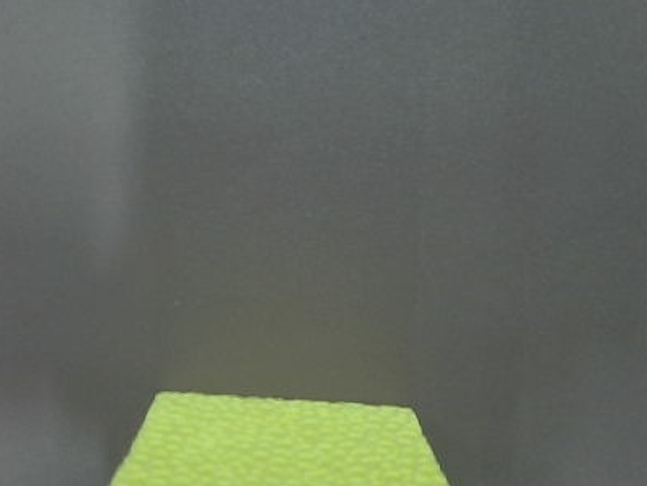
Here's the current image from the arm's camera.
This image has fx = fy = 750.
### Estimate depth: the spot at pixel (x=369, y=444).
160 millimeters.

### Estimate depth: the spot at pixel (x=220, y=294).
181 millimeters.

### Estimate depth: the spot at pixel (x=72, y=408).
182 millimeters.

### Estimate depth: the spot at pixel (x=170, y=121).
175 millimeters.

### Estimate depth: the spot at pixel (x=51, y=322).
179 millimeters.

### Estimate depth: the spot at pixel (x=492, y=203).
182 millimeters.

